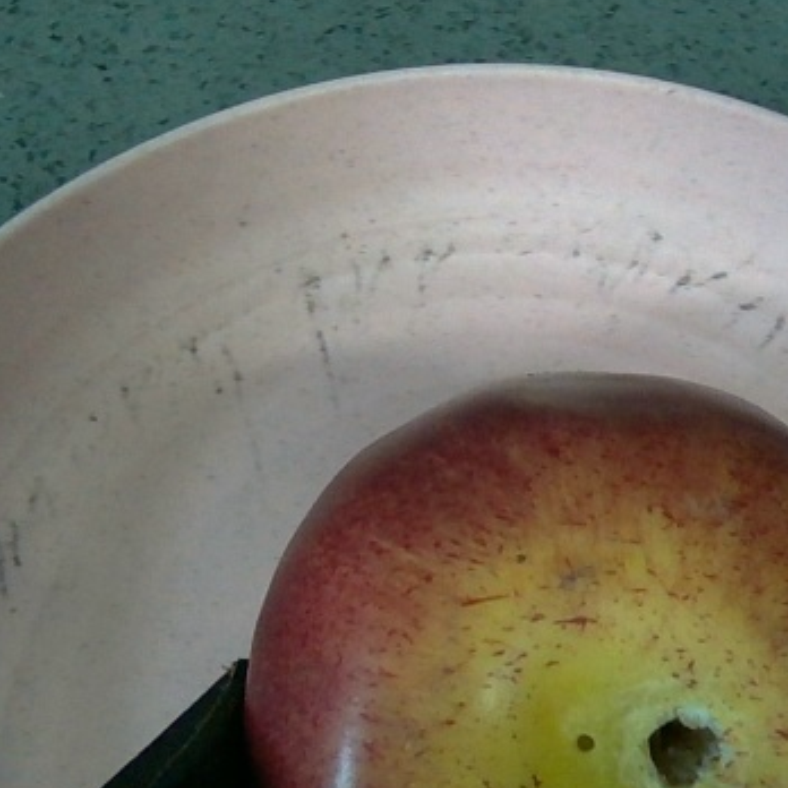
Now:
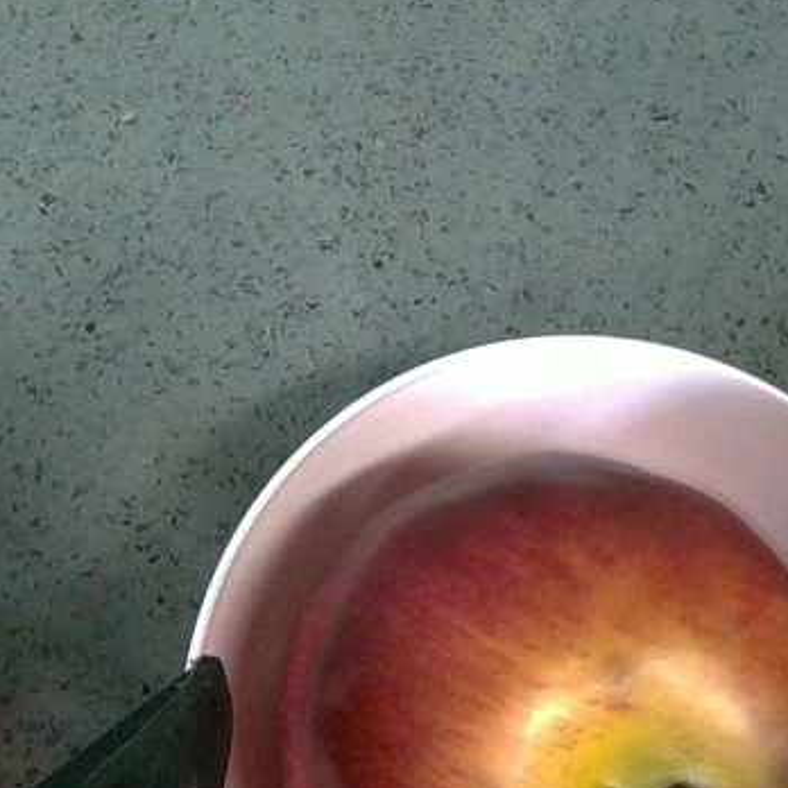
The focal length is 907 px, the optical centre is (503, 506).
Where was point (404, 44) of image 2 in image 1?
out of view
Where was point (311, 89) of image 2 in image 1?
out of view
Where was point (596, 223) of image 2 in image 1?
out of view
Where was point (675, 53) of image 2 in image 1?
out of view
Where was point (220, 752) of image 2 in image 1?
on the gripper
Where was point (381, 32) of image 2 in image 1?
out of view
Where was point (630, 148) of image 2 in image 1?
out of view
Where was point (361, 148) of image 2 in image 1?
out of view
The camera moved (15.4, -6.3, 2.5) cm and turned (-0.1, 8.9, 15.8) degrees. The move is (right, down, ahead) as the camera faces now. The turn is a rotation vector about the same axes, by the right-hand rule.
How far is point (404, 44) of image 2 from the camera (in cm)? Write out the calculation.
Match in image 1: out of view, so can't triangulate
Depth: about 22.0 cm
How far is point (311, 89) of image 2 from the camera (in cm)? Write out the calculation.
Match in image 1: out of view, so can't triangulate
Depth: about 21.0 cm
